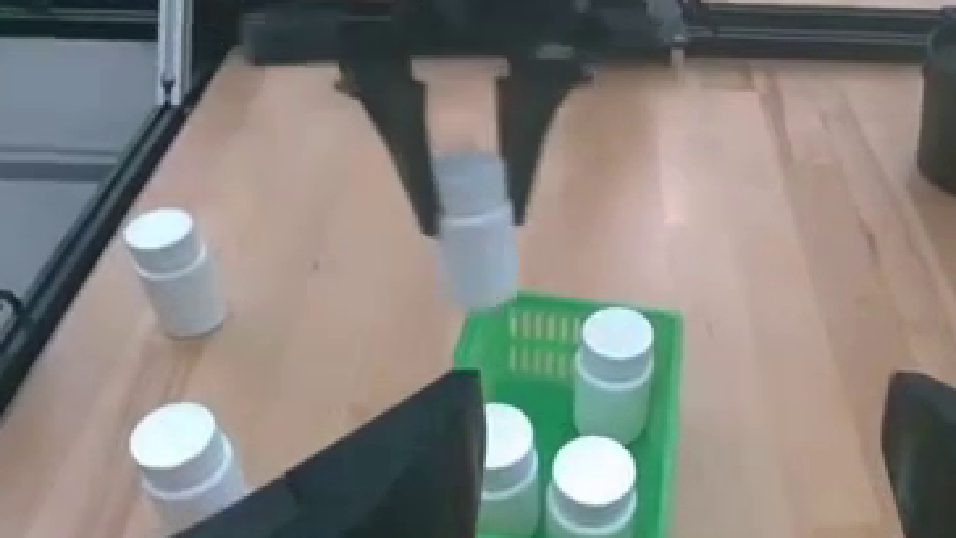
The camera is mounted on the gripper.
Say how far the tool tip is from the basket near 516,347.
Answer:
15.1 in
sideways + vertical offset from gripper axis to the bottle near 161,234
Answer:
Left 10.0 in and down 3.3 in
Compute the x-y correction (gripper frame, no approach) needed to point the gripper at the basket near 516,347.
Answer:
Left 2.3 in and down 5.9 in
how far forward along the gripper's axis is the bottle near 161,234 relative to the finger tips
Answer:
13.9 in
